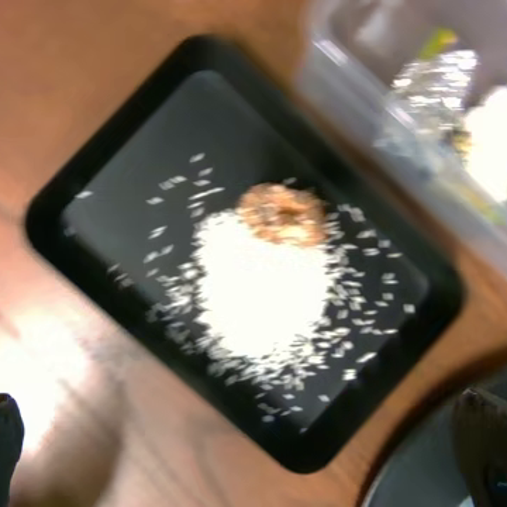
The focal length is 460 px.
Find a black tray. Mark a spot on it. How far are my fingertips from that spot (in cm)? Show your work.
Where the fingertips would meet: pixel (234, 416), depth ≈ 9.5 cm
Black tray: pixel (204, 110), depth ≈ 33.6 cm
Forward = object depth - fingertip depth = 33.6 - 9.5 = 24.1 cm
Right of the fingertips ≈ -2.4 cm
Down from the fingertips ≈ -13.9 cm
Straight-line distance = √(forward² + right² + down²) = √(24.1² + (-2.4)² + (-13.9)²) = 27.9 cm
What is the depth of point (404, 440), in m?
0.365
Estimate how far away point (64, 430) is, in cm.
34.1
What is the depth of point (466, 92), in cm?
33.9
